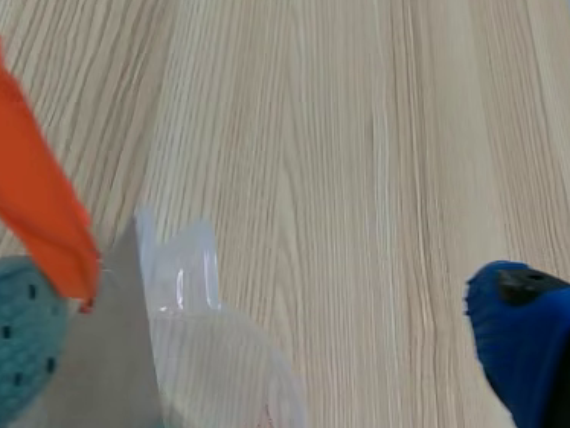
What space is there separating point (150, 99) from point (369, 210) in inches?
5.66

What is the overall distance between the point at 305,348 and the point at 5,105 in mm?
238

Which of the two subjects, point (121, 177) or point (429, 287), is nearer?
point (121, 177)

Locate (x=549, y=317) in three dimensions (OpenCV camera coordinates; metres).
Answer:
(0.040, 0.016, 0.086)

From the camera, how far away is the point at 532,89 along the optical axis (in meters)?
0.520

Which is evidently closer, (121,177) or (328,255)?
(121,177)

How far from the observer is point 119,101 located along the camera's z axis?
0.334 metres

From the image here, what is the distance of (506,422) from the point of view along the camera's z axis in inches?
13.31

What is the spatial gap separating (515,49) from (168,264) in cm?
39.6

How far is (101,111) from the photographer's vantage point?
12.82 inches

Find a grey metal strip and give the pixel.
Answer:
(119, 366)

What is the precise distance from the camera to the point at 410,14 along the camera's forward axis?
490 mm

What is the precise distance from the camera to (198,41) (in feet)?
1.241

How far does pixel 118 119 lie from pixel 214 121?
2.14 inches

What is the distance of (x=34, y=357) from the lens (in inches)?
4.21

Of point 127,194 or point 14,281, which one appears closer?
point 14,281

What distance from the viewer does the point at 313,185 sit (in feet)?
1.190

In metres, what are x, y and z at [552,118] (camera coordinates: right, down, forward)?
(0.233, -0.084, 0.512)

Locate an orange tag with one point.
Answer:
(3, 159)
